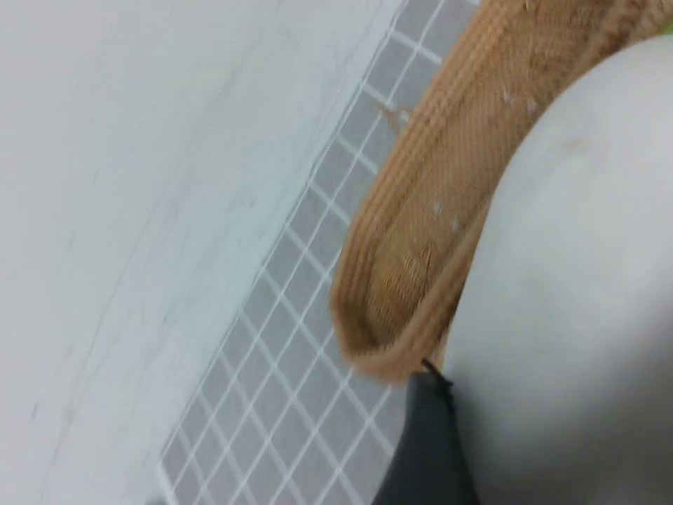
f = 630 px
As far as I can tell, the spot at (x=155, y=482) is 0.676 m from the camera.
The depth of the spot at (x=203, y=119) is 0.494 m.
The distance from the camera to the spot at (x=160, y=402) is 0.638 m.
Along the camera's viewing axis, the spot at (x=275, y=307) is 0.581 m out.
Seen from the camera, the spot at (x=386, y=182) lies at a depth of 0.476 m.
